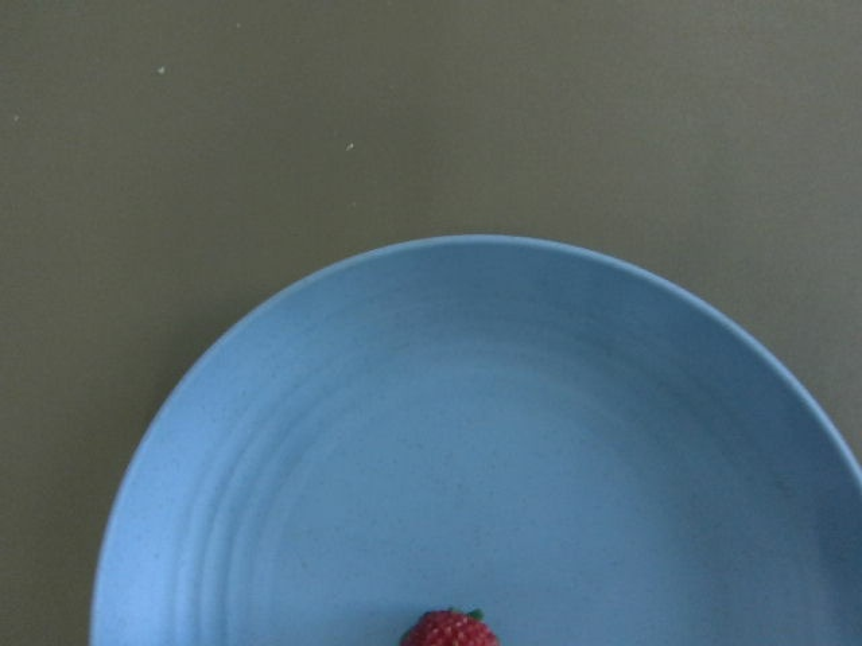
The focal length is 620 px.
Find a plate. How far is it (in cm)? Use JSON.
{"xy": [513, 427], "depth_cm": 19.9}
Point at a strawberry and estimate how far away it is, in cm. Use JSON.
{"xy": [450, 626], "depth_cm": 19.0}
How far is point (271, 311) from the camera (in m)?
0.19
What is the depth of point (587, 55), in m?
0.22
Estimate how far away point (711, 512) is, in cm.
18.2
